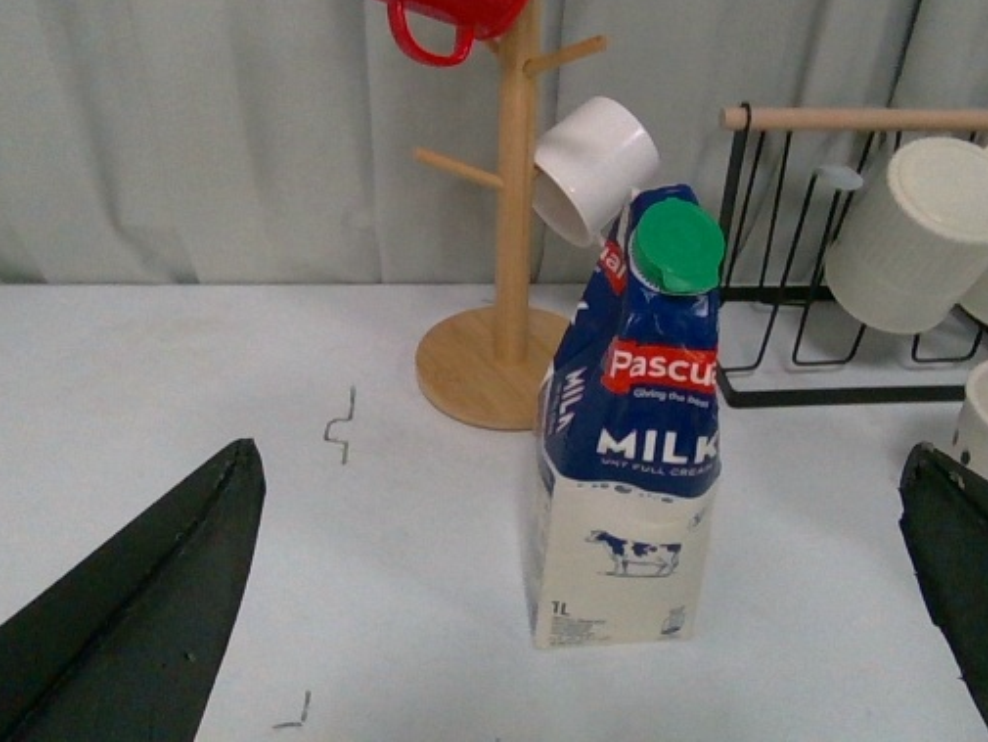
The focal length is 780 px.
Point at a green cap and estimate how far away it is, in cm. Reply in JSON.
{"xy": [677, 243], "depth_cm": 25.8}
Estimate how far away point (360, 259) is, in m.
0.607
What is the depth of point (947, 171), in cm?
43.0
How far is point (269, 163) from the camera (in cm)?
54.3
